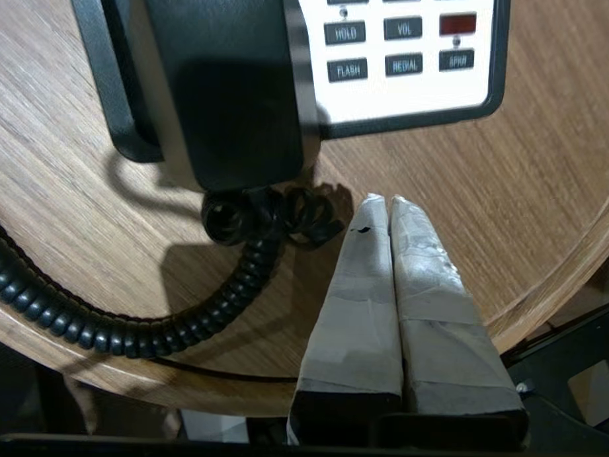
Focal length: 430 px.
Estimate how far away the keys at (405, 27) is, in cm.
14.7
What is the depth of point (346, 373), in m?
0.077
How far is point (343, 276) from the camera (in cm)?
10.2
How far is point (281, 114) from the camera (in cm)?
11.0
